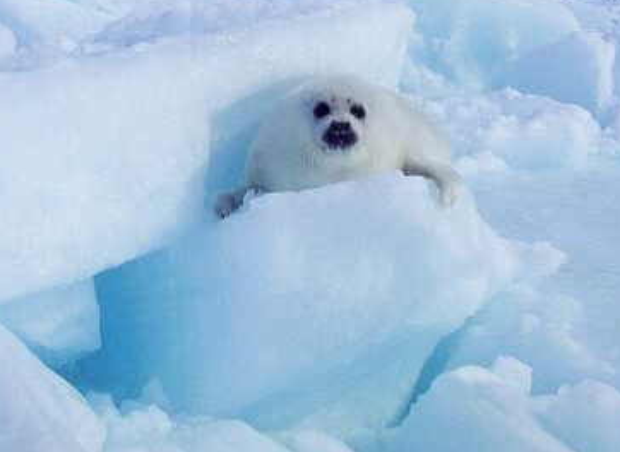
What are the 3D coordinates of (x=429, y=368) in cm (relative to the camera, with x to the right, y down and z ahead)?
(28, 33, 208)

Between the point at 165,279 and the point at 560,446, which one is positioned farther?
the point at 165,279

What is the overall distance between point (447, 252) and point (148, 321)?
68 cm

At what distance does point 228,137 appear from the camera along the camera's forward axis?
213cm

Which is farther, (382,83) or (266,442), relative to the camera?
(382,83)

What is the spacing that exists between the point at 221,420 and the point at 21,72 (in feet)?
2.61

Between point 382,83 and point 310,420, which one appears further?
point 382,83

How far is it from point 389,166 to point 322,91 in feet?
0.82

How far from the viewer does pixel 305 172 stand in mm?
2066

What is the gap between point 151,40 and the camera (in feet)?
7.02

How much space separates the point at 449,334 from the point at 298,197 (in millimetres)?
531

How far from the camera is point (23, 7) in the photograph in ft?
16.7

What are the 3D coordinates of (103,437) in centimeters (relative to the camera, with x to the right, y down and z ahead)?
(-34, 34, 151)

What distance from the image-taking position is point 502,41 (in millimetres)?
4661

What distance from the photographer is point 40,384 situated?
5.04 ft

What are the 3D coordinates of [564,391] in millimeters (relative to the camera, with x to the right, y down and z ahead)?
(460, 298, 1610)

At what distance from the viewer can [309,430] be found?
1848 mm

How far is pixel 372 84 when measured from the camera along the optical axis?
7.70ft

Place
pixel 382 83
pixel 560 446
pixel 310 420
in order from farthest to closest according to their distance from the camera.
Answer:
pixel 382 83 → pixel 310 420 → pixel 560 446

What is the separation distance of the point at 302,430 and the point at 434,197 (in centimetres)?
55

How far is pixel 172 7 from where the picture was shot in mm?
2393

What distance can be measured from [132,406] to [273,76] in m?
0.86

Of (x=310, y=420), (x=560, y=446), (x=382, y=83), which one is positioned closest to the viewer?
(x=560, y=446)
